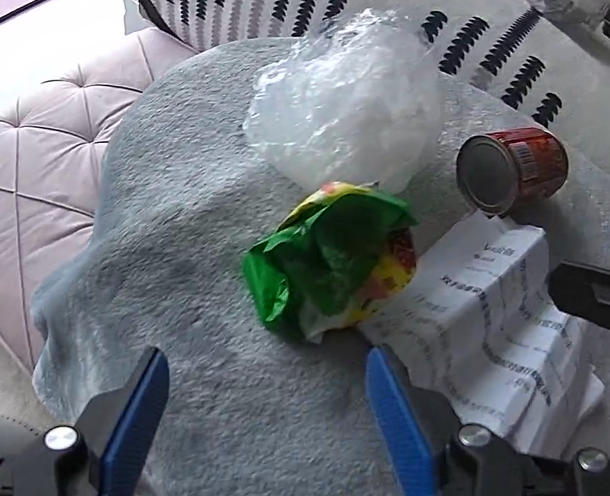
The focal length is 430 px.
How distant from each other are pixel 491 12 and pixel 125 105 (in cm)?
64.9

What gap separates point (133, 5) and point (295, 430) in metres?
1.282

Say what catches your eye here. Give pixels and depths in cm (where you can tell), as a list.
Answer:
- clear plastic bag (344, 105)
- crumpled green wrapper (330, 259): 19.4 cm
- grey fleece blanket (208, 243): 25.0 cm
- printed paper sheet (495, 325): 25.6 cm
- pink tufted cushion (16, 195): 56.4 cm

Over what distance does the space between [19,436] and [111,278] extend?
13.45 inches

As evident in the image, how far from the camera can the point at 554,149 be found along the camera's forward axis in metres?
0.302

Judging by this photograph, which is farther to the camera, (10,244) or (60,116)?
(60,116)

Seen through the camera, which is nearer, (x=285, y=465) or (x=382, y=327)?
(x=285, y=465)

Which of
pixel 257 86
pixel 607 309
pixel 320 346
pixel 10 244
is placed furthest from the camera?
pixel 10 244

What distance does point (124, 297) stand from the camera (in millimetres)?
227

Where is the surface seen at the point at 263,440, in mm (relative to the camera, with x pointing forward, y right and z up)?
(203, -20, -99)

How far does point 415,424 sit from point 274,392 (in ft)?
0.465

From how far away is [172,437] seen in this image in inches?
7.70

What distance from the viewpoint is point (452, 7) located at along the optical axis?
1.658 ft

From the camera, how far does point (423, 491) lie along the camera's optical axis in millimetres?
73

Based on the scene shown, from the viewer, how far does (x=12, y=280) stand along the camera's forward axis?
0.498m

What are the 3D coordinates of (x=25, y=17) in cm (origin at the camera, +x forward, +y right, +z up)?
(96.1, -84.4, 72.2)

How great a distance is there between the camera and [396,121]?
0.860ft

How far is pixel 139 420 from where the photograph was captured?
8.9cm
